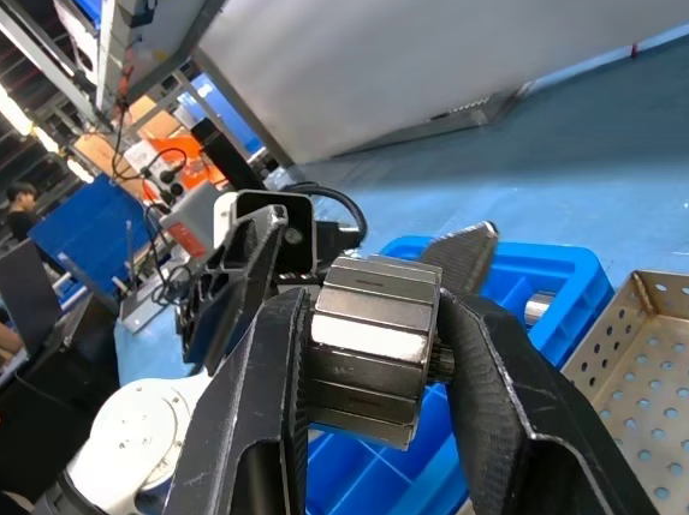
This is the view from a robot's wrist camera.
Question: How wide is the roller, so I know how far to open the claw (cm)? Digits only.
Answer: 2.1

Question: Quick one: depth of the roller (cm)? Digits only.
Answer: 8.4

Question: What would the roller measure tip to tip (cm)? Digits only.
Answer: 3.5

